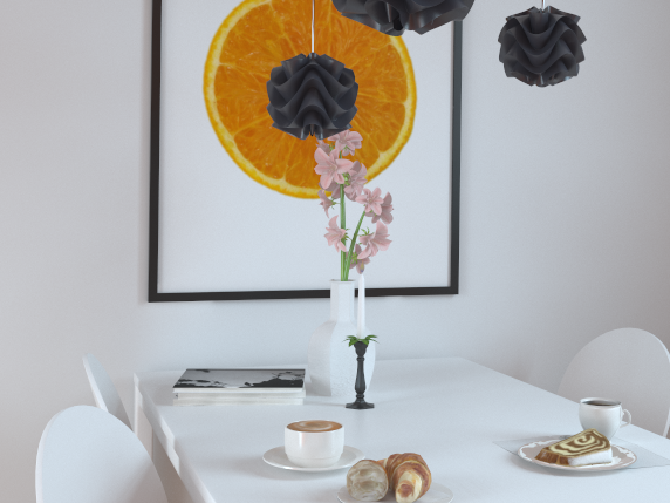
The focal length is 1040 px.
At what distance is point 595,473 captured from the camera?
162 cm

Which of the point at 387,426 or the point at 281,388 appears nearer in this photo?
the point at 387,426

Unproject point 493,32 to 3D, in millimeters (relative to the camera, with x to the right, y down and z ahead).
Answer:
(425, -587, 2734)

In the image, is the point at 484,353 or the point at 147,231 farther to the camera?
the point at 484,353

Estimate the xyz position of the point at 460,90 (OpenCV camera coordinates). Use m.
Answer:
(0.33, -0.42, 2.70)

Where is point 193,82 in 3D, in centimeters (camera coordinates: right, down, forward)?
(-34, -41, 251)

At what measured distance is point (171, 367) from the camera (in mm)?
2546

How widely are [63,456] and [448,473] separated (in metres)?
0.58

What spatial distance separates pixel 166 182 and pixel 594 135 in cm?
118

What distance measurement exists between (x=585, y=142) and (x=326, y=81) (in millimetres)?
1215

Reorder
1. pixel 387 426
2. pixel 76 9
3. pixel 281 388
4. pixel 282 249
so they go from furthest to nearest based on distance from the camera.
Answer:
pixel 282 249 → pixel 76 9 → pixel 281 388 → pixel 387 426

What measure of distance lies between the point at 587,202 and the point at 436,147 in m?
0.48

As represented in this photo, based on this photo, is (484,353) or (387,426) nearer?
(387,426)

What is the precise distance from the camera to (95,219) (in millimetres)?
2472

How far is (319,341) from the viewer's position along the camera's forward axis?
2224 millimetres

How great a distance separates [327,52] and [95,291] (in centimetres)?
81

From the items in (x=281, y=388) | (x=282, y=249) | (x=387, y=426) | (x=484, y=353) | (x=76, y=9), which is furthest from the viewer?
(x=484, y=353)

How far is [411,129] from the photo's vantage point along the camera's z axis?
8.77 feet

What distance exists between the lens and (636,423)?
245 centimetres

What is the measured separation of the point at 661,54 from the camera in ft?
9.47

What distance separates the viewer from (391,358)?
271 cm

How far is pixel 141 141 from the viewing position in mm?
2489

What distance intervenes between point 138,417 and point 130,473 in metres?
0.71
